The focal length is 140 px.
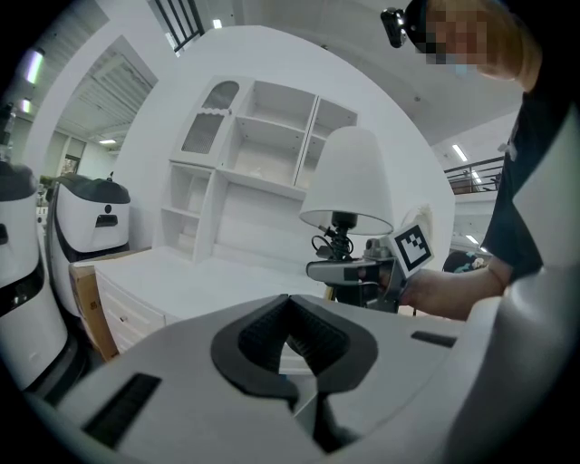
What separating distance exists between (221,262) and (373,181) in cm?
85.9

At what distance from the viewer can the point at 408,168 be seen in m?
1.032

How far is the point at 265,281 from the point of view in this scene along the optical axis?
71.0cm

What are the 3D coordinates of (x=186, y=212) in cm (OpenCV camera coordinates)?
(-54.5, -9.7, 61.3)

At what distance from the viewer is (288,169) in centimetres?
87.9

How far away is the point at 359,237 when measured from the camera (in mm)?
970

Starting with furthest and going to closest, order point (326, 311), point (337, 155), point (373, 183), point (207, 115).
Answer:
point (207, 115)
point (337, 155)
point (373, 183)
point (326, 311)

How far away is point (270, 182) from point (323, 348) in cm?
66.6

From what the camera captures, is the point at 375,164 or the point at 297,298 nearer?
the point at 297,298

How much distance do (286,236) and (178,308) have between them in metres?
0.704

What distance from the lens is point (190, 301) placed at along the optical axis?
0.378m

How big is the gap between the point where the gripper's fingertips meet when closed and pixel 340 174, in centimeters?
15.5

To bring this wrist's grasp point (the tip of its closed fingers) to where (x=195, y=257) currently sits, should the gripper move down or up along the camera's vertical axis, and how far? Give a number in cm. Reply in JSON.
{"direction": "down", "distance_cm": 8.4}

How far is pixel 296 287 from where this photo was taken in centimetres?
72.3

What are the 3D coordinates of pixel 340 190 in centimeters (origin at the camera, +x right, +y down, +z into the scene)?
(6.4, -5.2, 16.6)

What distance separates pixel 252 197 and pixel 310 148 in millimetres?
485

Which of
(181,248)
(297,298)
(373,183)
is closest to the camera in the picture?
(297,298)

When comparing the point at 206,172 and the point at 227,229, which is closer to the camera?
the point at 206,172

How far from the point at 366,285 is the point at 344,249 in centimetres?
6.8

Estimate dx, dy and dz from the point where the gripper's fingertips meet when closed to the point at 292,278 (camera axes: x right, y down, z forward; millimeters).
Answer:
(4, 246, 717)

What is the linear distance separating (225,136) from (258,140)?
0.974 ft

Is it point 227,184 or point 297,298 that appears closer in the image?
point 297,298

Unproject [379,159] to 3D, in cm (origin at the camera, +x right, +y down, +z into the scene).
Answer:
(13.8, -11.0, 17.7)

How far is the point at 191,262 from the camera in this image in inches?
24.81

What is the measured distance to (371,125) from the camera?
0.953 meters

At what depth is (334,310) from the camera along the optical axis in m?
0.080

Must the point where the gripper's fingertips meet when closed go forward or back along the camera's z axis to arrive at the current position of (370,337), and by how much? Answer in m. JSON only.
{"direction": "back", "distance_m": 0.062}
